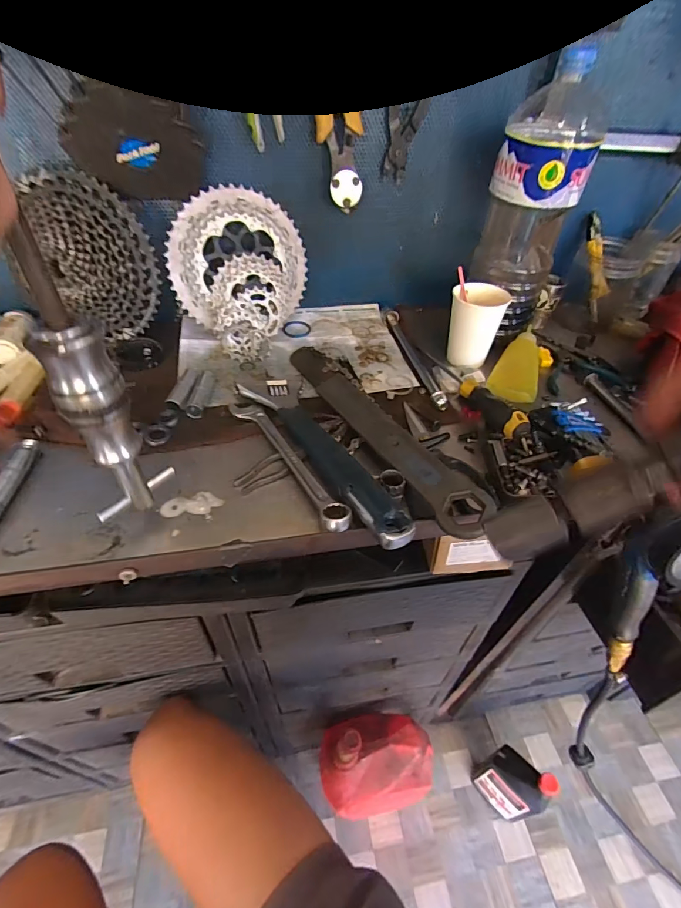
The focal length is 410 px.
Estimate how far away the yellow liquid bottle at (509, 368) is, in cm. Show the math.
Edges: (522, 332), (522, 405)
Real span across the view ~ 9.5 cm
Apparent span = 405 - 332 = 73 px
Distance from the camera = focal length * real span / apparent span = 410 * 9.5 / 73 = 53.4 cm
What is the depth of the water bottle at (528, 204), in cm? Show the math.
Edges: (594, 34), (503, 338)
Real span across the view ~ 39.4 cm
Apparent span = sqrt((594 - 503)**2 + (338 - 34)**2) = 317 px
Distance from the camera = focal length * real span / apparent span = 410 * 39.4 / 317 = 51.0 cm
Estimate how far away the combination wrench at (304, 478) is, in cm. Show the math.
Edges: (235, 404), (346, 530)
Real span across the view ~ 16.5 cm
Apparent span = sqrt((346 - 235)**2 + (530 - 404)**2) = 168 px
Distance from the camera = focal length * real span / apparent span = 410 * 16.5 / 168 = 40.3 cm
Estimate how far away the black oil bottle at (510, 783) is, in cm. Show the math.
Edges: (487, 757), (543, 811)
Real span across the view ~ 15.7 cm
Apparent span = sqrt((543 - 487)**2 + (811 - 757)**2) = 78 px
Distance from the camera = focal length * real span / apparent span = 410 * 15.7 / 78 = 82.5 cm
